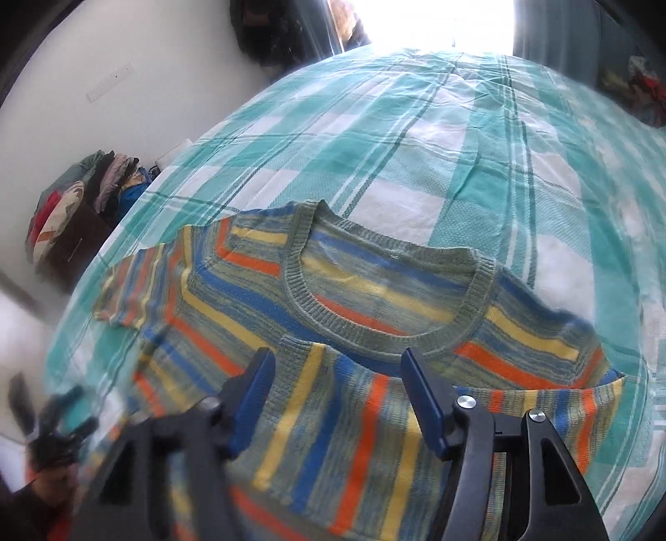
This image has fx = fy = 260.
- point (421, 433) depth from viewpoint: 11.9 centimeters.
- point (495, 427) depth (from camera): 6.3 centimeters.
- nearer of point (206, 323) and point (171, 140): Point (206, 323).
